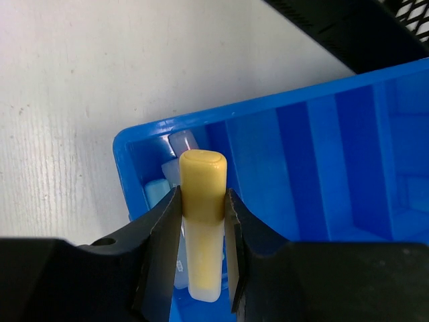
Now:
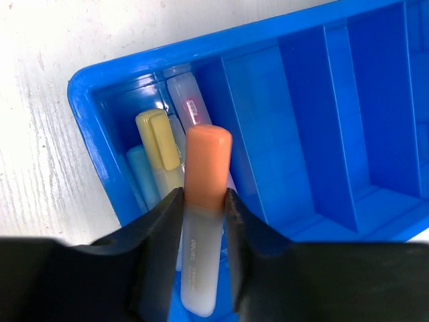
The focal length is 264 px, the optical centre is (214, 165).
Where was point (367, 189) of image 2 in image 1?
[350, 230]
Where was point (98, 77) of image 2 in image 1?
[135, 135]
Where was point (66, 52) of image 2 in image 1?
[107, 105]
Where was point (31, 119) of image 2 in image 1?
[74, 153]
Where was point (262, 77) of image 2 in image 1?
[259, 130]
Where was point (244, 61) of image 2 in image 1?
[246, 117]
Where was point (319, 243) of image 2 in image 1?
on the gripper
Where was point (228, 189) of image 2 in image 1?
on the gripper
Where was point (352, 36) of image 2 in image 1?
[336, 100]
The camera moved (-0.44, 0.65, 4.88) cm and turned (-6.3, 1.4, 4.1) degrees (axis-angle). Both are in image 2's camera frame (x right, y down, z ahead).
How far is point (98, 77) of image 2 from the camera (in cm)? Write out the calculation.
Same point in image 1: (135, 135)
Lens distortion: small
Without the rotation = (135, 135) rotated by (6.3, -1.4, -4.1) degrees = (123, 111)
Parallax in y = 111 - 77 = 34 px
Pixels from centre = 111 - 165 = -54 px
Depth = (focal length · move down - pixels from centre · move ahead) / parallax = (264 · 0.65 - (-54) · 4.88) / 34 = (171.6 - (-263.52)) / 34 = 435.12 / 34 = 12.8 cm
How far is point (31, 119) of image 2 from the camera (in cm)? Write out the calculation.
Same point in image 1: (74, 153)
Lens distortion: small
Without the rotation = (74, 153) rotated by (6.3, -1.4, -4.1) degrees = (63, 134)
Parallax in x = 63 - 31 = 32 px
Pixels from centre = 63 - 214 = -151 px
Depth = (focal length · move right - pixels from centre · move ahead) / parallax = (264 · (-0.44) - (-151) · 4.88) / 32 = (-116.16 - (-736.88)) / 32 = 620.72 / 32 = 19.4 cm
